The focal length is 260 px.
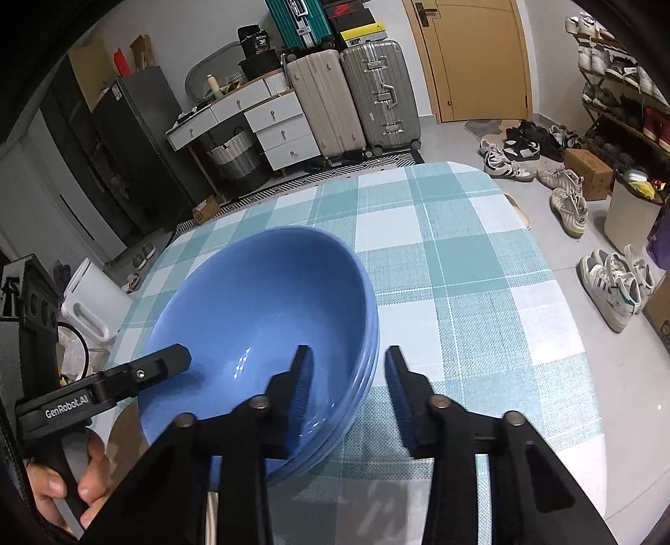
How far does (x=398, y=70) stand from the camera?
3.780ft

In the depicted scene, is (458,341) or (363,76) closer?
(458,341)

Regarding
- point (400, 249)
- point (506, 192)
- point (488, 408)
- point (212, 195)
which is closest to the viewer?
point (488, 408)

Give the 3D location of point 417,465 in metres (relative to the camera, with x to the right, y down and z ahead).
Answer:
(0.055, 0.138, 0.161)

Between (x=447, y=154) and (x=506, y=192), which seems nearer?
(x=506, y=192)

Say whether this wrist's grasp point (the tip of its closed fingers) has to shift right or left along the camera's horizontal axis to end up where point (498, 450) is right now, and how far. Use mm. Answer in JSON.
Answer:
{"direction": "right", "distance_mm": 47}

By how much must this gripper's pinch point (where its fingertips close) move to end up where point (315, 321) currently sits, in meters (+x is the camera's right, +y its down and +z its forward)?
(-0.026, -0.012, 0.064)

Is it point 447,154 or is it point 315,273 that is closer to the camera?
point 315,273

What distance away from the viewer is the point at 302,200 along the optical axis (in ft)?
1.519

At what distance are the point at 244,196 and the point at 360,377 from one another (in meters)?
2.195

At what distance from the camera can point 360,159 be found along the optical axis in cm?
164.8

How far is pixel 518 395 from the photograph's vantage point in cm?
16.5

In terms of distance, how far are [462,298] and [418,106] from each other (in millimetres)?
2308

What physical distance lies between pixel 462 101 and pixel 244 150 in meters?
1.938

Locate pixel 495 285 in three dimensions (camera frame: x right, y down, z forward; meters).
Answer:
(0.152, -0.003, 0.235)

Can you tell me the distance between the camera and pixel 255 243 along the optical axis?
0.201 metres

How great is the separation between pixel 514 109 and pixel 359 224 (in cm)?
258.9

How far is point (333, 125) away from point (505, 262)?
1689 millimetres

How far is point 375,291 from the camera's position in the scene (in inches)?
10.98

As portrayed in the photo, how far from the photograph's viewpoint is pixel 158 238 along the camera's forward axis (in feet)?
7.069

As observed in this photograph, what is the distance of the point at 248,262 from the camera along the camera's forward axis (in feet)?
0.674

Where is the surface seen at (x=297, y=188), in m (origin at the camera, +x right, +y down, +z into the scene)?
(-0.352, -0.702, 1.684)

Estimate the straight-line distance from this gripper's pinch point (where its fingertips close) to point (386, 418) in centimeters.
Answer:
10.1

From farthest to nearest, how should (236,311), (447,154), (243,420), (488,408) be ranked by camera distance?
(447,154)
(236,311)
(488,408)
(243,420)

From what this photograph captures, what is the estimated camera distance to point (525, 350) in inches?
7.28

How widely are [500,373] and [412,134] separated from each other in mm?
1795

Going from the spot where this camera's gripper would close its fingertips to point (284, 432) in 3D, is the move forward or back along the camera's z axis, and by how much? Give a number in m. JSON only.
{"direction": "back", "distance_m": 0.059}
